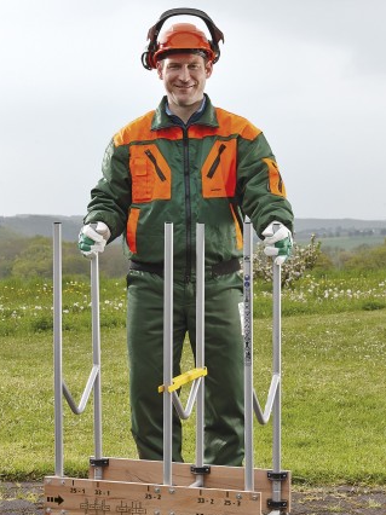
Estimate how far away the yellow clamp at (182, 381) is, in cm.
429.5
